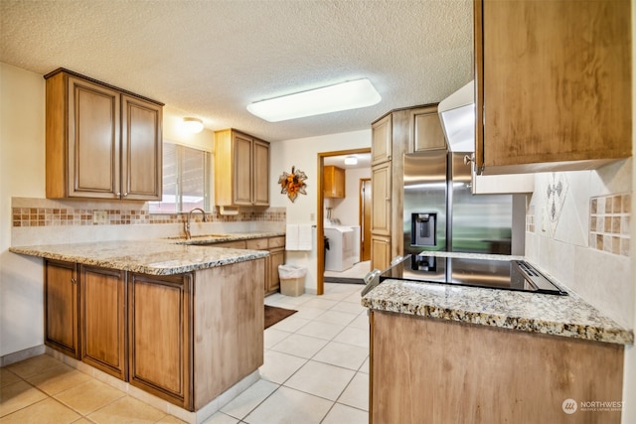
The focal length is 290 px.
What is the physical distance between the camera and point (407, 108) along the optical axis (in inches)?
122

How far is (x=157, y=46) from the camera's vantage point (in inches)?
77.8

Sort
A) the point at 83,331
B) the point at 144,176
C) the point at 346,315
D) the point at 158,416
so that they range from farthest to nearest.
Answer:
the point at 346,315
the point at 144,176
the point at 83,331
the point at 158,416

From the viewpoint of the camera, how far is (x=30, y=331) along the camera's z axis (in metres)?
2.35

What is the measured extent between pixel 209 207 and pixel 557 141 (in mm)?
3921

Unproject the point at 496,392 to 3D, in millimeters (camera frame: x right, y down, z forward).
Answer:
(502, 509, 826)

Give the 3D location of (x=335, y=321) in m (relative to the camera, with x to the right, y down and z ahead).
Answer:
(0.19, 1.18, 3.17)

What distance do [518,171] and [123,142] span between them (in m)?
2.99

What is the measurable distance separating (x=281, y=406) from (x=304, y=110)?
8.02 feet

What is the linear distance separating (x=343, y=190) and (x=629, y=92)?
21.2ft

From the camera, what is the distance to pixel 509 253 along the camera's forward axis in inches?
98.4

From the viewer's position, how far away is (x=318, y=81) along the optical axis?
2488 mm

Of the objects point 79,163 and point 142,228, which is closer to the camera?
point 79,163

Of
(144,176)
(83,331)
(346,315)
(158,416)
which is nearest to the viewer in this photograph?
(158,416)

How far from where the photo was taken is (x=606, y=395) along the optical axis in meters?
0.75

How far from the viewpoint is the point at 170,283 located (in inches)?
64.5

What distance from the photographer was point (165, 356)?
1.66 m

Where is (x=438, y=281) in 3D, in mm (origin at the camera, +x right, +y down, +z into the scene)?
(483, 278, 1174)

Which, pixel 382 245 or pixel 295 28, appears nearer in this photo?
pixel 295 28

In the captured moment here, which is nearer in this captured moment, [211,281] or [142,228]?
[211,281]

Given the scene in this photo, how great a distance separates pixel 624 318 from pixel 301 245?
3.73m

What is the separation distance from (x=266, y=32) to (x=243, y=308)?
177cm

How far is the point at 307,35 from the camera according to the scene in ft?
6.11
